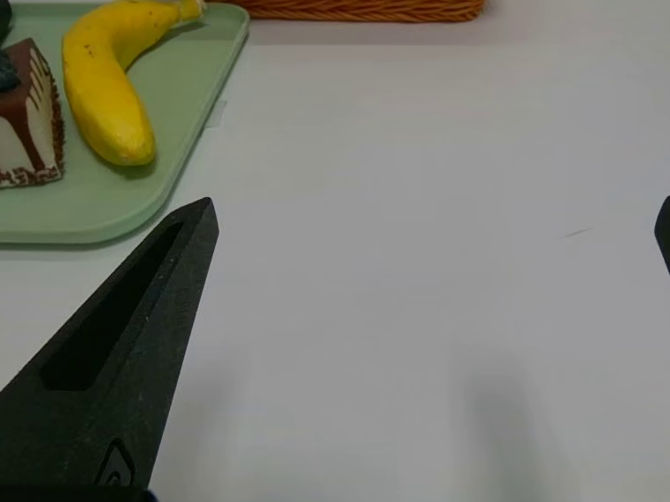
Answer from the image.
- How far does the camera sit from the spot at pixel (471, 354)? I need it in millimetres. Number only.
= 217
- Can you tell how far the spot at pixel (500, 468) is from the camera? I need it in millimetres. Number only.
= 184
- distance from the spot at pixel (325, 455) to the banana at pixel (107, 87)? I need it in millimetres. Number only.
= 226
- Need depth of the banana at pixel (107, 87) from the camera. I need it in millimetres. Number only.
= 310
- Is the spot at pixel (26, 125) more in the foreground than the spot at pixel (527, 422)?
= No
- Give the depth of the spot at pixel (325, 455) relative to the camera. I need it in millimetres. Number only.
= 193
- Give me the range from the camera to the spot at pixel (151, 224). I need it in millimetres. Number only.
= 287
